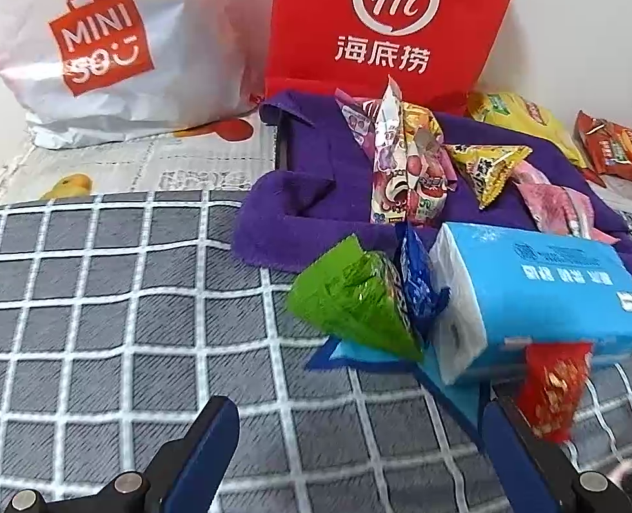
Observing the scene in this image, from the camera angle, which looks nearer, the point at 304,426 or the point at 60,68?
the point at 304,426

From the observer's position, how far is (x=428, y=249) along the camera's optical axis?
0.825 ft

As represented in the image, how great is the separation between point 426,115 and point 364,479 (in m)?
0.266

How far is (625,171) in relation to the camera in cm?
48.2

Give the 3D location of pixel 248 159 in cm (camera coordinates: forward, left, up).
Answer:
(35.0, 6.2, 8.8)

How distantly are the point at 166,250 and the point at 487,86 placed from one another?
1.515ft

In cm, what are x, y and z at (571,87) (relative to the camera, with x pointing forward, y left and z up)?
(49.9, -39.5, 28.6)

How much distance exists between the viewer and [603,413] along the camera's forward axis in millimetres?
205

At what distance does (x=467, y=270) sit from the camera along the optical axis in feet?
0.666

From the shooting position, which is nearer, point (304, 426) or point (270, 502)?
point (270, 502)

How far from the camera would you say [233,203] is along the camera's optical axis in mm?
290

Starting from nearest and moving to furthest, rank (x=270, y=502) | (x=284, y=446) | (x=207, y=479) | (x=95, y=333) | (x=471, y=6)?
1. (x=207, y=479)
2. (x=270, y=502)
3. (x=284, y=446)
4. (x=95, y=333)
5. (x=471, y=6)

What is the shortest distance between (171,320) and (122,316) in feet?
0.108

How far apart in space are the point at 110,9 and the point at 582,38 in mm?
610

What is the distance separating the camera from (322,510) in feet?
0.514

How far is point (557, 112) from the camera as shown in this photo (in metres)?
0.530

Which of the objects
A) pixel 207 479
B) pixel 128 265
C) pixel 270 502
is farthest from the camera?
pixel 128 265

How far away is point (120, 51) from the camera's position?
0.286 m

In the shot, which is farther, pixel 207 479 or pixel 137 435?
pixel 137 435

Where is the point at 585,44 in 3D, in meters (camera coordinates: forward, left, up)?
(0.442, -0.396, 0.345)

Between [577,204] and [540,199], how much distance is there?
0.036 meters

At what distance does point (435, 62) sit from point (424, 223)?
21.8 centimetres

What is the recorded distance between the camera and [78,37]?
266 millimetres
